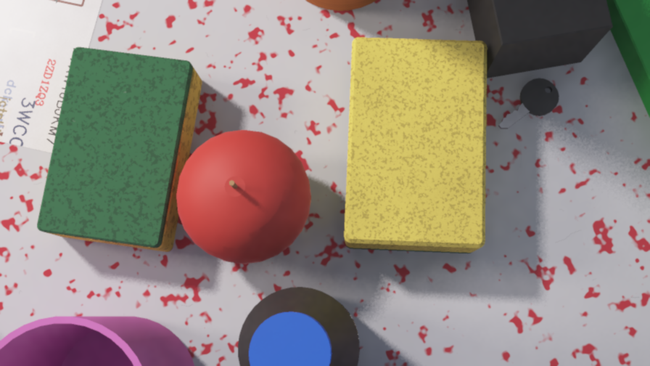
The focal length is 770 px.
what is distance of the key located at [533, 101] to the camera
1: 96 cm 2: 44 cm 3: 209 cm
2

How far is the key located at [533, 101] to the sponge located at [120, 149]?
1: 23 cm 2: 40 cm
1

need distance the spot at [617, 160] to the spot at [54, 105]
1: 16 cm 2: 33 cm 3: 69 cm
2

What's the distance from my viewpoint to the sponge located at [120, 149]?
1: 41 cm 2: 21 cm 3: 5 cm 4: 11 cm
1

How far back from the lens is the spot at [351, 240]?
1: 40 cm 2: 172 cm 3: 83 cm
1

